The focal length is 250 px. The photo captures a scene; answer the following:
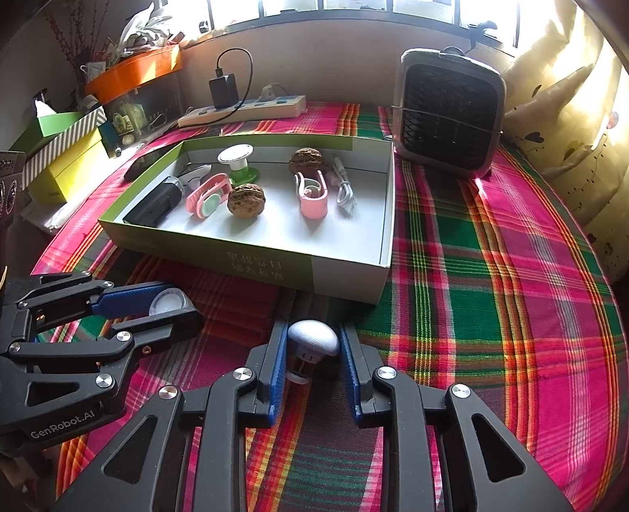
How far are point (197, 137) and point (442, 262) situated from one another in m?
0.37

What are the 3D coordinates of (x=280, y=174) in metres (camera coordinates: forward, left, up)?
(0.234, 0.033, 0.081)

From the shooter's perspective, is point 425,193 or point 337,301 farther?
point 425,193

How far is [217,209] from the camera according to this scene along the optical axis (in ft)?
0.68

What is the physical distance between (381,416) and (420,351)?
2.58 inches

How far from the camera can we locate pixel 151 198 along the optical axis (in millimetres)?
185

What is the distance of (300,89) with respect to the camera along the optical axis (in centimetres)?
46.8

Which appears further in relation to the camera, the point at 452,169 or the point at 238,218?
the point at 452,169

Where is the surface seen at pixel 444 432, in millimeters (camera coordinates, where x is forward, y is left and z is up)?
(57, -43, -57)

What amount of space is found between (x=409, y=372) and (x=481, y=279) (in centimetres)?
8.8

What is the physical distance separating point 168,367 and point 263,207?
135 millimetres

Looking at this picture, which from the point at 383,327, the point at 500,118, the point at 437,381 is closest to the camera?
the point at 437,381

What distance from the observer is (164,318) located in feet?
0.34

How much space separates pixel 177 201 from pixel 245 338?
159mm

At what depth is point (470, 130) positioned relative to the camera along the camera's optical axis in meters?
0.18

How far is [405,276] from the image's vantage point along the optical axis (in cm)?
15.2

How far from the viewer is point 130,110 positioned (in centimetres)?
38.8

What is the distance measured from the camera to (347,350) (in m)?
0.09

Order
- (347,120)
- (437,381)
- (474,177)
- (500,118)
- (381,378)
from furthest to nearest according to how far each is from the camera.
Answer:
(347,120) > (474,177) > (500,118) > (437,381) > (381,378)

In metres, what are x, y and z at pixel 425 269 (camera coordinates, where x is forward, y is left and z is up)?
(0.155, -0.074, -0.008)

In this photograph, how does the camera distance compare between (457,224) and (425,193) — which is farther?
(425,193)

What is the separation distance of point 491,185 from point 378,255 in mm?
197

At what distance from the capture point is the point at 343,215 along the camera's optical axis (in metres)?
0.19
